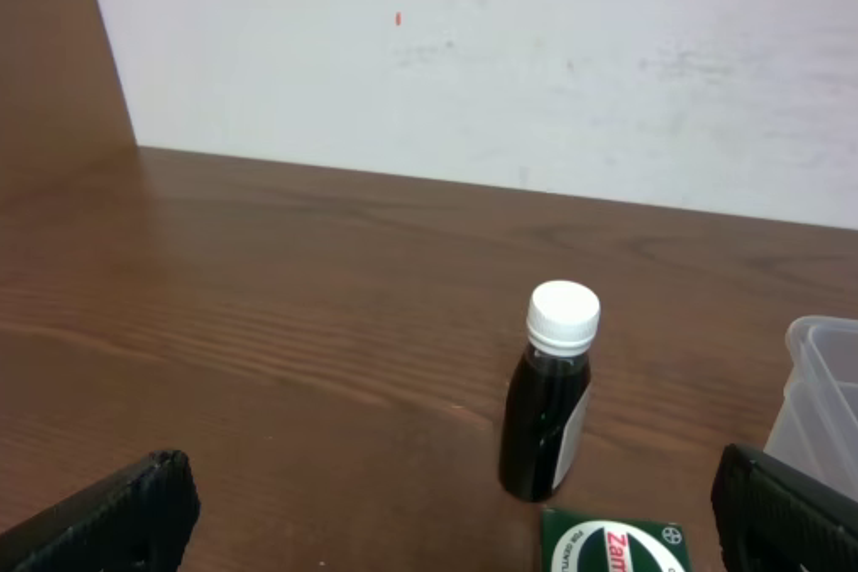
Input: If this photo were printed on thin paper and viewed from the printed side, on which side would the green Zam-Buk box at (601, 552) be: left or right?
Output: right
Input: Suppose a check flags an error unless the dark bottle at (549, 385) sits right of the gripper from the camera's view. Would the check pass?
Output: yes
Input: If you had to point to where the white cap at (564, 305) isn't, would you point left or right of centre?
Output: left
